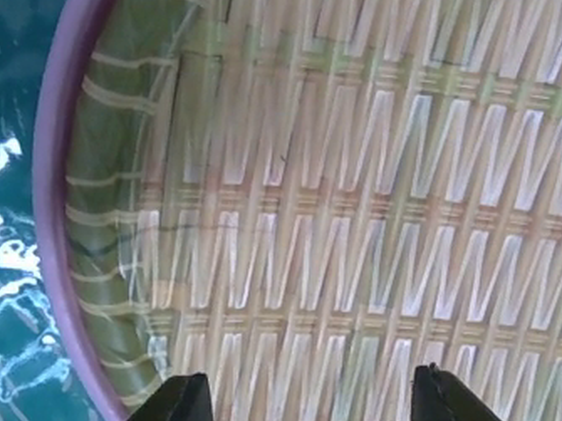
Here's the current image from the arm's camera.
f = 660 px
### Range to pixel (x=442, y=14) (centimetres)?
11.3 cm

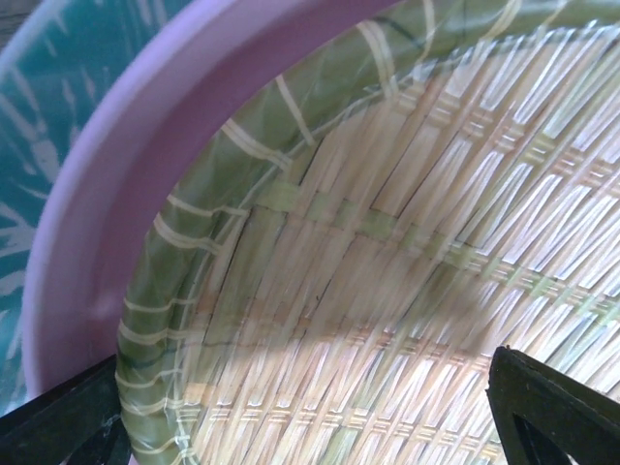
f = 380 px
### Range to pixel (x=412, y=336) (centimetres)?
9.8 cm

